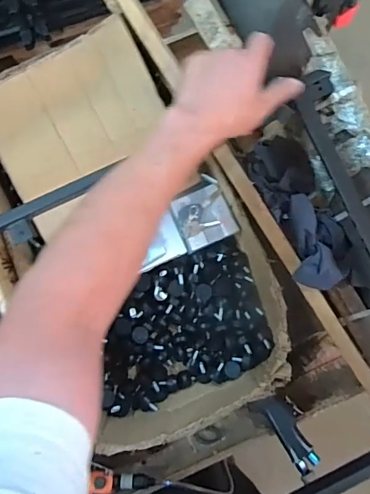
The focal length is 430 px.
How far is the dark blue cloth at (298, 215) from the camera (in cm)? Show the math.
Edges: (265, 139), (332, 288)
Actual size ≈ 22.7 cm
Size in pixels = √((332 − 265)² + (288 − 139)²) = 163 px
Distance = focal length × actual size / size in pixels = 430 × 22.7 / 163 = 59.9 cm
